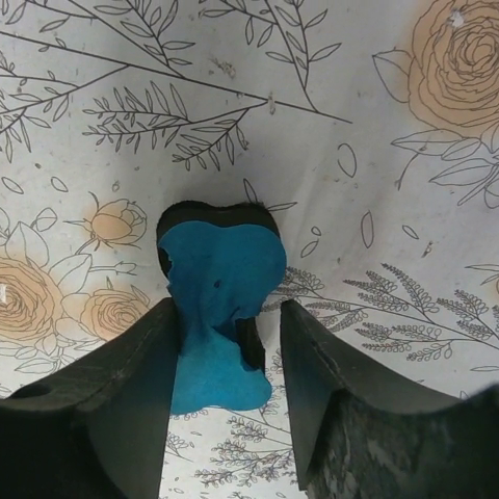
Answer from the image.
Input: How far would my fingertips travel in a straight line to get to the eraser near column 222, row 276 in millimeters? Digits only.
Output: 19
